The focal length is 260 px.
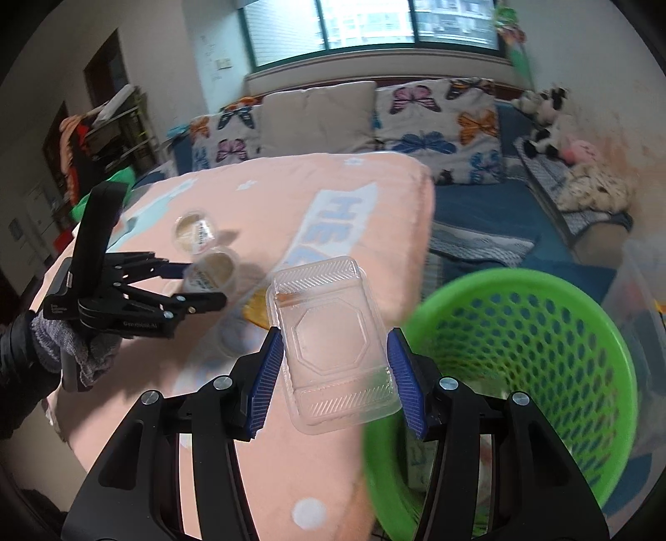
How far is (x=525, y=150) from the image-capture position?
2.680 feet

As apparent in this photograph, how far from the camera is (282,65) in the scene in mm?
1530

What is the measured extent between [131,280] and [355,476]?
26.3cm

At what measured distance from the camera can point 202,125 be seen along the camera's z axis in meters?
1.149

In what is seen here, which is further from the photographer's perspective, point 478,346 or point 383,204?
point 383,204

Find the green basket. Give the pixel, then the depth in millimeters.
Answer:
[541,341], 219 millimeters

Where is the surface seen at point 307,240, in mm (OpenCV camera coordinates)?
(-34, -34, 311)

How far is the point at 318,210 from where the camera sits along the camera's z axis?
357 millimetres

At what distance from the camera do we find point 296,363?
0.134 meters

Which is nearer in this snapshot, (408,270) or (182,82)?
(408,270)

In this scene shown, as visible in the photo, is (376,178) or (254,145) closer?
(376,178)

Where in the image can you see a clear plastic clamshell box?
(333,345)

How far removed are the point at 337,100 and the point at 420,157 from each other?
17.42 inches

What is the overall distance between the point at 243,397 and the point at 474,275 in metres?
0.210

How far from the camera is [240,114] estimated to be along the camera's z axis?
43.55 inches

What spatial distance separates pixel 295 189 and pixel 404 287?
275mm

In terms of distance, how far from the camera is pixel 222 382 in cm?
7.5

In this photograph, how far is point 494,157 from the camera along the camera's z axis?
0.887 metres

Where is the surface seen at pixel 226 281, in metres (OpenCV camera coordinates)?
(-0.111, 0.014, 0.246)
